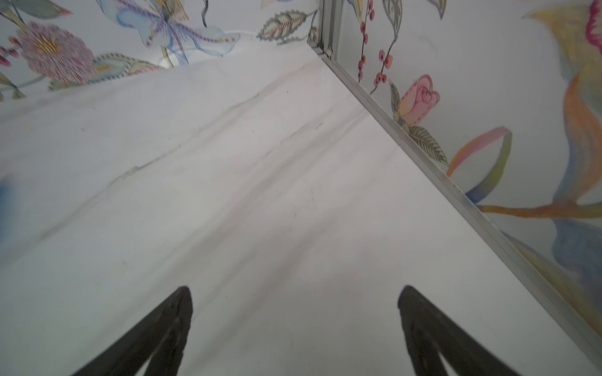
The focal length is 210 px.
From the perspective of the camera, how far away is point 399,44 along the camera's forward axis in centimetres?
29.1

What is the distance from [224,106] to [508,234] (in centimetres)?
36.6

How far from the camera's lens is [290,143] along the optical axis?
9.75 inches

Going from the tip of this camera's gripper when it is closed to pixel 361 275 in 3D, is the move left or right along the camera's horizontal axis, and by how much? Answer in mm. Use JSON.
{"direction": "right", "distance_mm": 54}

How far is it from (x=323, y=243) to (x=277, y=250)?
0.040 meters

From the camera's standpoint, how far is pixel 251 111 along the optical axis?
28.5cm

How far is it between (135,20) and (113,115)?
0.571 feet

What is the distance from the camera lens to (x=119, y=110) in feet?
0.970

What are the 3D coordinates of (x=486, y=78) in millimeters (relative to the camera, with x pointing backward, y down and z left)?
(-204, -90, -189)

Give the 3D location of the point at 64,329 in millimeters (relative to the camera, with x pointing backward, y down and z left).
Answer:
(-148, 101, 162)

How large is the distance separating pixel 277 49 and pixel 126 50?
264 mm

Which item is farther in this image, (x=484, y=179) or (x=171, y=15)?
(x=171, y=15)

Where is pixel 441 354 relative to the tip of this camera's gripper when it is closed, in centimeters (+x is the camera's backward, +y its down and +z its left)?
(2.6, 0.4, -4.9)

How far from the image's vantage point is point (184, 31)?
378 mm

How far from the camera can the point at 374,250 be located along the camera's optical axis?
173 mm

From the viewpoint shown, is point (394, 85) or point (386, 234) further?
point (394, 85)

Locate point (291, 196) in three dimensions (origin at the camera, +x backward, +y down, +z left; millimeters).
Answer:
(-206, 17, 2)

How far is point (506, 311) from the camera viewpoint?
14.6 cm

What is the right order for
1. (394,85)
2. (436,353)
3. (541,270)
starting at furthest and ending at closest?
(394,85) > (541,270) > (436,353)

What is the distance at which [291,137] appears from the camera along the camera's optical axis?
0.254 meters

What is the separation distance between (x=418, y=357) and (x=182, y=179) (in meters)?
0.227

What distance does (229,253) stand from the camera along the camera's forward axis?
0.577 feet

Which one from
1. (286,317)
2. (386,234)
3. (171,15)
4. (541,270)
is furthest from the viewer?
(171,15)

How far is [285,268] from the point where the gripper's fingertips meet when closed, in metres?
0.075

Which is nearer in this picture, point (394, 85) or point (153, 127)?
point (153, 127)

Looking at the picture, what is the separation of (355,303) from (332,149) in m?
0.145

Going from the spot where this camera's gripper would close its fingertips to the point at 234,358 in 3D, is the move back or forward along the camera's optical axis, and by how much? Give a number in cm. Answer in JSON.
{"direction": "forward", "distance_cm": 4.1}
